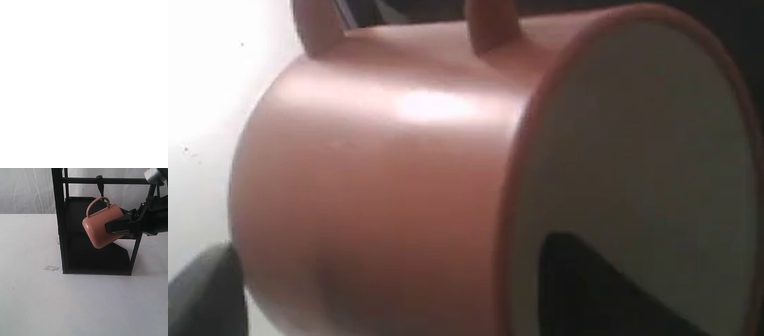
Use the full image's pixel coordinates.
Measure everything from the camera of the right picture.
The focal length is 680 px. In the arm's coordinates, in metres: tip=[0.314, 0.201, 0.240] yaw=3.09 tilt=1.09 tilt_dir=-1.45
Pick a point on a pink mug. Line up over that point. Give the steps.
Pink mug: at (377, 210)
Spot straight below the gripper: (384, 303)
Offset right in the image ≈ 0.004 m
Offset up in the image ≈ 0.009 m
Image right, in the arm's axes = (cos(yaw), sin(yaw)) = (cos(3.09), sin(3.09)) = (-0.999, 0.052)
Image up, in the arm's axes = (-sin(yaw), cos(yaw)) = (-0.052, -0.999)
Move = offset right * image right + offset up * image up = 0.004 * (-0.999, 0.052) + 0.009 * (-0.052, -0.999) = (-0.004, -0.009) m
Goal = tip + move = (0.314, 0.201) + (-0.004, -0.009) = (0.310, 0.192) m
Length of the move = sqrt((-0.004)^2 + (-0.009)^2) = 0.010 m
Lined up before the move (within 0.02 m)? 0.010 < 0.02, so yes
